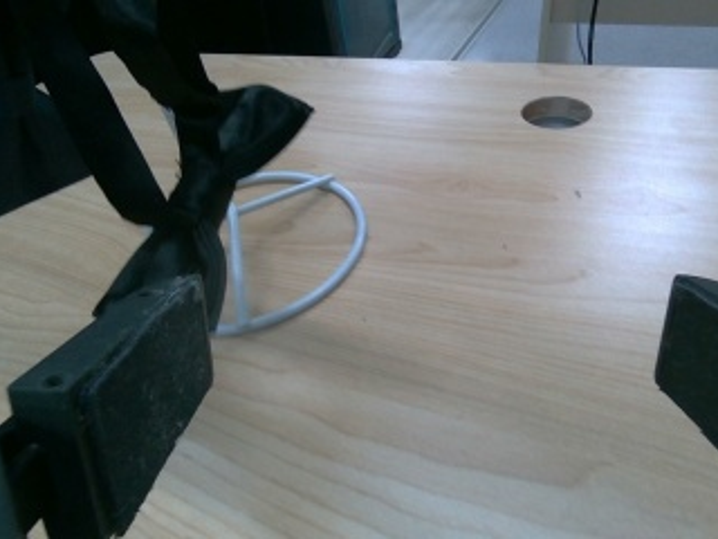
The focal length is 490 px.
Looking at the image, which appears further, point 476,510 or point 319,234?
point 319,234

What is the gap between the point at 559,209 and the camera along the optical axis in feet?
0.879

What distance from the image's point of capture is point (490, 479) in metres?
0.173

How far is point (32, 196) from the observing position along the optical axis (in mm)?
184

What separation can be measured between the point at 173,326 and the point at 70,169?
13.6 centimetres

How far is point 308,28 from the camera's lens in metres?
1.411

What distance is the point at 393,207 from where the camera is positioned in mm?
295

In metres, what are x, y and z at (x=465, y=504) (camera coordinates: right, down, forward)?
(0.038, 0.083, 0.169)

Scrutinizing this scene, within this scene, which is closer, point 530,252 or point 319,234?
point 530,252

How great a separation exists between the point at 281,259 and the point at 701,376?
0.224 m

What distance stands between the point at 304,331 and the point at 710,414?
0.182 metres

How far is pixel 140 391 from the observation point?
72 millimetres

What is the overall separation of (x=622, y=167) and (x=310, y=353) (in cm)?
21.7

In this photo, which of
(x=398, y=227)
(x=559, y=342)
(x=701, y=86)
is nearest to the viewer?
(x=559, y=342)

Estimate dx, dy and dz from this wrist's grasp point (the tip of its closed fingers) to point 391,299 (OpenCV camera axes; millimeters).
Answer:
(0, 9, 131)

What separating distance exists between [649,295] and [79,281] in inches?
12.07

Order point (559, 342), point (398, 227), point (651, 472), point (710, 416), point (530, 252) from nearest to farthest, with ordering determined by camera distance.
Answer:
point (710, 416), point (651, 472), point (559, 342), point (530, 252), point (398, 227)

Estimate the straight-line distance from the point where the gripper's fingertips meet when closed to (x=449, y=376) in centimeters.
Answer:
10.5

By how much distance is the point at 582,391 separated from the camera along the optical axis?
190 mm

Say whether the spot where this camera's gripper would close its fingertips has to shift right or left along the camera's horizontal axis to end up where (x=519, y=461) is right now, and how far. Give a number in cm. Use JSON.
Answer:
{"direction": "right", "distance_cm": 4.2}

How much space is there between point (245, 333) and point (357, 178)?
0.133 metres

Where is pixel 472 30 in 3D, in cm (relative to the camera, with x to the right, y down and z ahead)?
(53.5, -112.7, 225.7)

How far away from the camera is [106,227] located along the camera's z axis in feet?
1.085

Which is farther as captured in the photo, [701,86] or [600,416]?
[701,86]

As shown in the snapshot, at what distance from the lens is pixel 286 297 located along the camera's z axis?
255 mm

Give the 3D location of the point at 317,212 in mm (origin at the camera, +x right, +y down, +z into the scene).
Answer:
(-25, -35, 304)

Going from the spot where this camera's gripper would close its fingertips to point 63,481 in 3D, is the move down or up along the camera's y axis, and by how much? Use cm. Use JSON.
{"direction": "down", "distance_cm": 2.0}
